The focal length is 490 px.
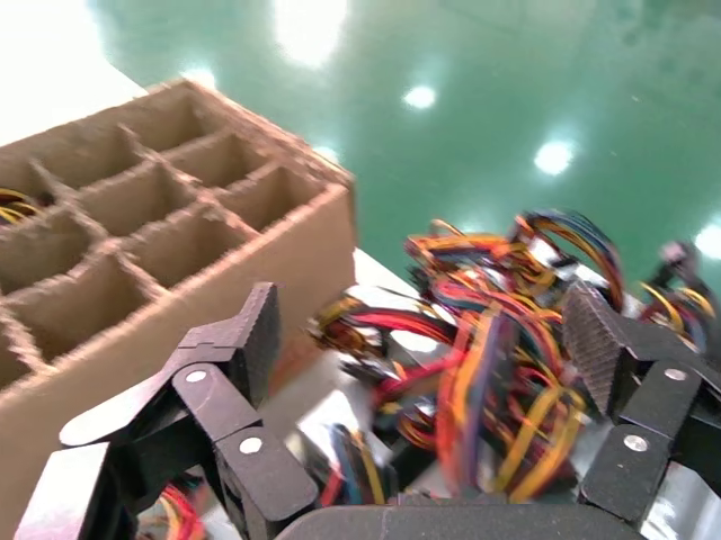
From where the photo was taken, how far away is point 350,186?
0.471 metres

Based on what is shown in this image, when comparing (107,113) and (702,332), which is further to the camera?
(107,113)

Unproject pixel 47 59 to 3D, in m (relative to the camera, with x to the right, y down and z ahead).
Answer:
(-0.664, -0.449, 1.082)

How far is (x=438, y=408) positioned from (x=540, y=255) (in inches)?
7.36

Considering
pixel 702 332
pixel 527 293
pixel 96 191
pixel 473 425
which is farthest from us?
pixel 96 191

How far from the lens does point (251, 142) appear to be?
21.47 inches

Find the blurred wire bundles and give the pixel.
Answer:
(493, 372)

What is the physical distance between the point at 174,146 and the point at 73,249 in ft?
0.584

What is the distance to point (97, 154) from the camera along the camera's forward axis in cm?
55.3

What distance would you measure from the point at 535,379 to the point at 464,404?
0.079 m

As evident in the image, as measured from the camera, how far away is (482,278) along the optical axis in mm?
401

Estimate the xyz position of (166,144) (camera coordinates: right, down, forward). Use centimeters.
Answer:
(-22.9, -14.8, 59.6)

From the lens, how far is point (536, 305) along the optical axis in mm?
390

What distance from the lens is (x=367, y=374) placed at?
0.340 metres

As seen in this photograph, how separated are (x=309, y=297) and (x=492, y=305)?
212 millimetres

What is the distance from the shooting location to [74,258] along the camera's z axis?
1.631ft

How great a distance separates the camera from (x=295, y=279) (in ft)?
1.515

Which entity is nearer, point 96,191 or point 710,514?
point 710,514
